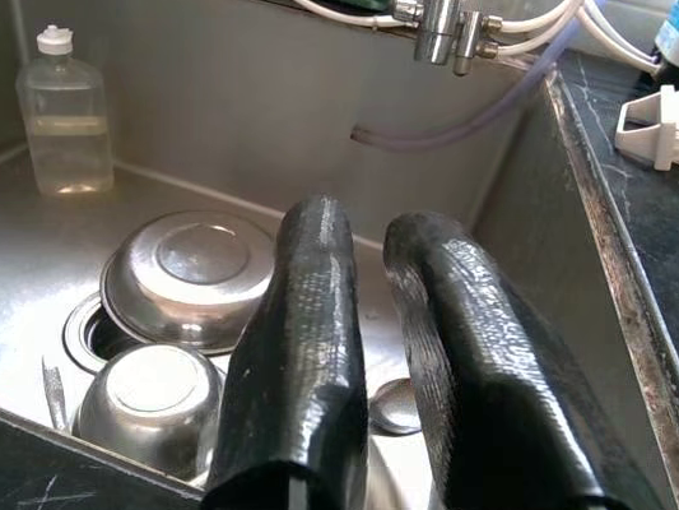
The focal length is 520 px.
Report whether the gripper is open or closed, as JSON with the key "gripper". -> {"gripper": "open"}
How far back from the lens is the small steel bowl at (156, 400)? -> Approximately 32.0cm
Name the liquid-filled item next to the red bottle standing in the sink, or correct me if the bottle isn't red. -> The bottle is clear, not red.
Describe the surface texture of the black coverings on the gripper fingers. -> Shiny with a fine woven-like texture
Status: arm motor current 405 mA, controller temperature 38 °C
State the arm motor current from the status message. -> 405 mA
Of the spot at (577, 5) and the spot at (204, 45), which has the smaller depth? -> The spot at (577, 5)
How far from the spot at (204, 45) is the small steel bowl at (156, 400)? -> Approximately 33.7cm
